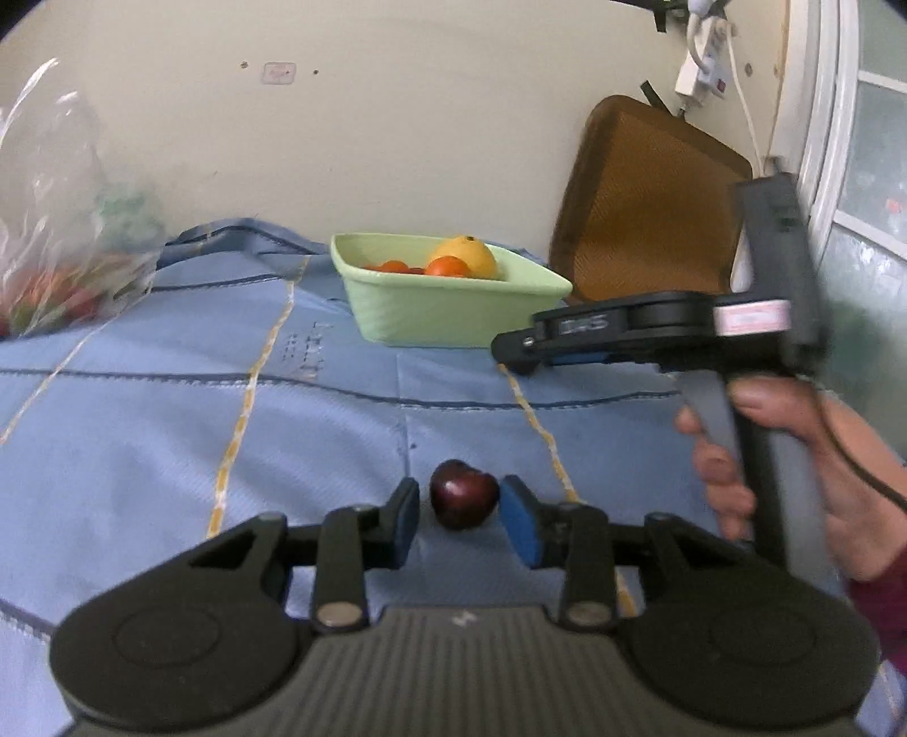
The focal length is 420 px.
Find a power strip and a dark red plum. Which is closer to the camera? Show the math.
Power strip: pixel (703, 68), depth ≈ 33.9 cm
Dark red plum: pixel (462, 501), depth ≈ 14.7 cm
Comparison: 14.7 < 33.9
Answer: dark red plum
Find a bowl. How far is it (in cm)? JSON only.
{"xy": [453, 317], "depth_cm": 27.2}
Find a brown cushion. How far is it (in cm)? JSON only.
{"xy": [647, 204], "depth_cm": 47.9}
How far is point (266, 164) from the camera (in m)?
0.353
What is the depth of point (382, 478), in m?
0.176
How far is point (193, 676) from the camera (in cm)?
3.9
